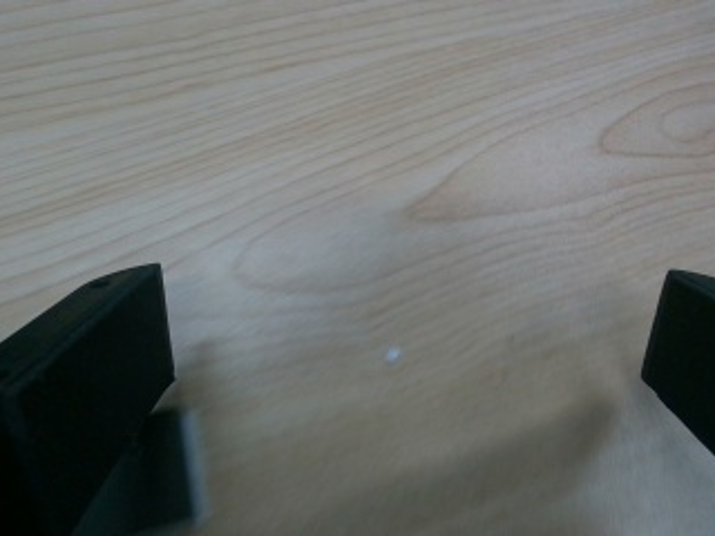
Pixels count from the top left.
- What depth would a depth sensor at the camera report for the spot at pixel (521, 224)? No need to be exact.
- ~12 centimetres.
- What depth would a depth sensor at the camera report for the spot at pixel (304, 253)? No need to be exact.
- ~12 centimetres.
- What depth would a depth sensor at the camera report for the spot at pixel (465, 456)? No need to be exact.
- ~10 centimetres.
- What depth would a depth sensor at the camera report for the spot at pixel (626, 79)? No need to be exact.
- ~15 centimetres.
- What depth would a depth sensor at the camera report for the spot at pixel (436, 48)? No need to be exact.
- ~15 centimetres.
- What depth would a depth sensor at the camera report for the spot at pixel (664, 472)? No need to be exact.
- ~10 centimetres.
